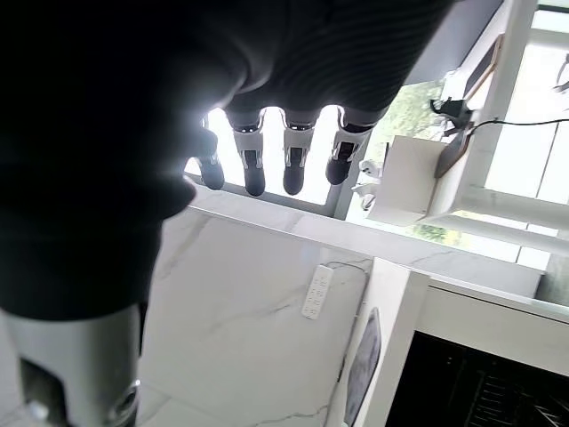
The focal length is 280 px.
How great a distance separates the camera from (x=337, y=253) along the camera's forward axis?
3.685ft

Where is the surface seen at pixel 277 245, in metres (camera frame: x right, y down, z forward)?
(0.024, 0.072, 1.178)

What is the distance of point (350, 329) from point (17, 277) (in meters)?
1.19

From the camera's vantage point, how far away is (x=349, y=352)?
85.8cm

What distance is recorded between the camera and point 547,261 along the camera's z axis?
1014 millimetres

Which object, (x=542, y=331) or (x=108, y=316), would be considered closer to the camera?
(x=108, y=316)

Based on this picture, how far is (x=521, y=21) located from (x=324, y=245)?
2.632 feet

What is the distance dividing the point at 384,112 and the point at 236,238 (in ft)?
3.69

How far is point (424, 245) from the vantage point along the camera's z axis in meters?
1.05

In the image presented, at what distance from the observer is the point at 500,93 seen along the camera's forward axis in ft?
1.89

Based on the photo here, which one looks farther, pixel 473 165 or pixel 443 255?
pixel 443 255

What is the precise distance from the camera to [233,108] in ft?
0.30

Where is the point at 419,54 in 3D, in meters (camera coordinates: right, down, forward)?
(0.041, -0.048, 0.078)

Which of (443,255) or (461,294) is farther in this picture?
(443,255)

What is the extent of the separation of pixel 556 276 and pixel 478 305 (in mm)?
680

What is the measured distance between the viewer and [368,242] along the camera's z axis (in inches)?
43.10

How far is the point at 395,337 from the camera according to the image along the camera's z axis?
575 mm

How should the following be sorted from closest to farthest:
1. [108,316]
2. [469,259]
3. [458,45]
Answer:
1. [108,316]
2. [458,45]
3. [469,259]

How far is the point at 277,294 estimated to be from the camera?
3.880ft

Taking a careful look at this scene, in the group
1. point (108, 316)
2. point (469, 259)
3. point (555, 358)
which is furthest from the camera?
point (469, 259)

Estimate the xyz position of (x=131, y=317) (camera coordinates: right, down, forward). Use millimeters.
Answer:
(-29, 18, 57)

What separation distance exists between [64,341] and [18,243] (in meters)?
0.02
